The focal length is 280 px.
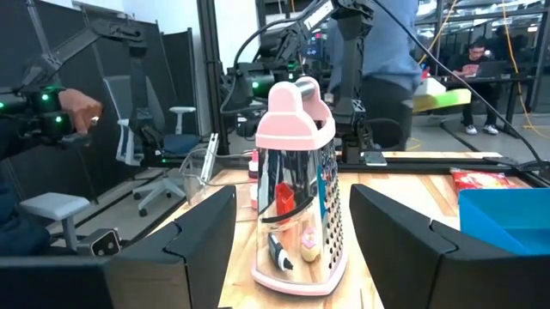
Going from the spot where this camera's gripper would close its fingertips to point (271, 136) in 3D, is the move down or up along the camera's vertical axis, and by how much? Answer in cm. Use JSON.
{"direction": "up", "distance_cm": 3.5}

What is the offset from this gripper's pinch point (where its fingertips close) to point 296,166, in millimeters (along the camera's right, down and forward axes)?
(15, -3, 197)

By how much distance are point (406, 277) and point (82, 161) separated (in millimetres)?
2983

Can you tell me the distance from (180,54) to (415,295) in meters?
3.926

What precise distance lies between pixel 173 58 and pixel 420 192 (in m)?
3.629

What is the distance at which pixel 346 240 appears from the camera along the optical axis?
0.450m

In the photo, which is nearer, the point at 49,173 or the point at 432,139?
the point at 49,173

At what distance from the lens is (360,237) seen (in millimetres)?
97

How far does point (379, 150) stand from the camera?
0.783 metres

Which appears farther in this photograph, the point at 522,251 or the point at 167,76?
the point at 167,76

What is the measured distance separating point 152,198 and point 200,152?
1.995 metres

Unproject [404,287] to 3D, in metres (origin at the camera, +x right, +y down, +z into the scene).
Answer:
(0.034, 0.035, 0.072)

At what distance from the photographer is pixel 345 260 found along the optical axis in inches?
14.67

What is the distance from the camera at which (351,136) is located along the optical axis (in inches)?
27.79

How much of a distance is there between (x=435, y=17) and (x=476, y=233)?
4569mm

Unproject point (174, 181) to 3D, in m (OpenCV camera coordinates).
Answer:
(-0.946, 0.281, 2.675)

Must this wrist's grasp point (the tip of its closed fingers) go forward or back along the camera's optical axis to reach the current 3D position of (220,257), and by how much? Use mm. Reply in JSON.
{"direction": "back", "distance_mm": 25}

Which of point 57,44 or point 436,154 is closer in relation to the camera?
point 436,154

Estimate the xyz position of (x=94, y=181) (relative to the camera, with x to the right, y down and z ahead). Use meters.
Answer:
(-1.684, 0.275, 2.601)

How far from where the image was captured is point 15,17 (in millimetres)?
2007

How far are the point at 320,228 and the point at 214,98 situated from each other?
20.74 inches

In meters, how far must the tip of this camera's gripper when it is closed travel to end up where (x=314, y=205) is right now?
0.214

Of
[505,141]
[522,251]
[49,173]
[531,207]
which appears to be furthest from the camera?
[505,141]

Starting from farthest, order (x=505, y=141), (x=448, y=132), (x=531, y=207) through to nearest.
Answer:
(x=448, y=132) → (x=505, y=141) → (x=531, y=207)

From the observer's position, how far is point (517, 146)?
3172 millimetres

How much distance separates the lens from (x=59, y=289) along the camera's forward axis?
3.5 centimetres

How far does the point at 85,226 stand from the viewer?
220.8cm
